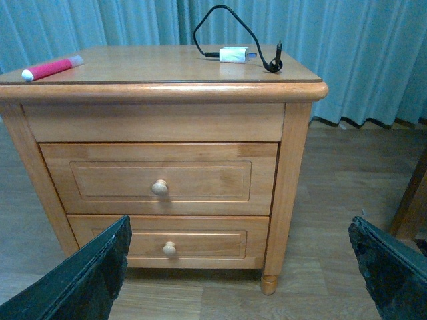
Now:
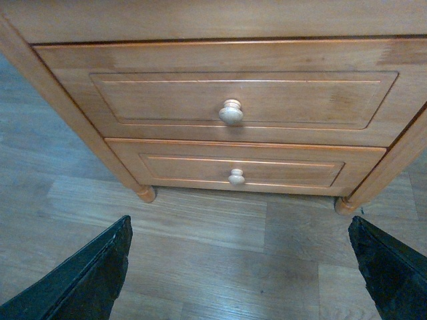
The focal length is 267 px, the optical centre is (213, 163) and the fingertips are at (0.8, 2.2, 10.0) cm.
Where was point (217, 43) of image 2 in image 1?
[149, 144]
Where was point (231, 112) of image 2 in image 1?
[159, 186]
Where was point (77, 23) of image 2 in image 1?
[70, 131]
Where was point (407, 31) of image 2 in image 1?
[244, 139]
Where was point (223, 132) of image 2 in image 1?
[157, 206]
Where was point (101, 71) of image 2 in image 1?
[78, 159]
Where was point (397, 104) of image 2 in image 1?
[259, 181]
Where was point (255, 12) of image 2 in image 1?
[168, 128]
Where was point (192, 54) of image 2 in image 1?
[135, 150]
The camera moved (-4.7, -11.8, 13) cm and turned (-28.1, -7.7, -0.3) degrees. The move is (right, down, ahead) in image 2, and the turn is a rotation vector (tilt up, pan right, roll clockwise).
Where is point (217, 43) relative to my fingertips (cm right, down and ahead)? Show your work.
Match in image 1: (149, 144)
Lens distortion: small
Corrected for the turn = (149, 144) rotated by (28.1, 7.7, 0.3) degrees = (179, -3)
Parallax in y = -3 - 43 = -46 px
Pixels from centre = -3 - 163 = -166 px
Depth = (focal length · move down - pixels from centre · move ahead) / parallax = (267 · (-11.8) - (-166) · 13) / (-46) = (-3150.6 - (-2158)) / (-46) = -992.6 / (-46) = 21.6 cm
Right of the camera = (x - centre x) · depth / focal length = (217 - 213) · 21.6 / 267 = 0.3 cm
Down from the camera = (y - centre y) · depth / focal length = (43 - 163) · 21.6 / 267 = -9.7 cm
Offset = (right, down, depth) - fingertips = (0.3, -9.7, 21.6) - (0.8, 2.2, 10.0) = (-0.5, -11.9, 11.6) cm
If I closed now, would that point be between the fingertips? no
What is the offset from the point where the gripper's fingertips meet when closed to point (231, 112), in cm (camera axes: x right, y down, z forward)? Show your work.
Match in image 1: (159, 186)
Lens distortion: small
Corrected for the turn = (159, 186) rotated by (28.1, 7.7, 0.3) degrees = (194, 49)
Parallax in y = 49 - 112 = -63 px
Pixels from centre = 49 - 163 = -114 px
Depth = (focal length · move down - pixels from centre · move ahead) / parallax = (267 · (-11.8) - (-114) · 13) / (-63) = (-3150.6 - (-1482)) / (-63) = -1668.6 / (-63) = 26.5 cm
Right of the camera = (x - centre x) · depth / focal length = (231 - 213) · 26.5 / 267 = 1.8 cm
Down from the camera = (y - centre y) · depth / focal length = (112 - 163) · 26.5 / 267 = -5.1 cm
Offset = (right, down, depth) - fingertips = (1.8, -5.1, 26.5) - (0.8, 2.2, 10.0) = (1.0, -7.3, 16.5) cm
If I closed now, would that point be between the fingertips? no
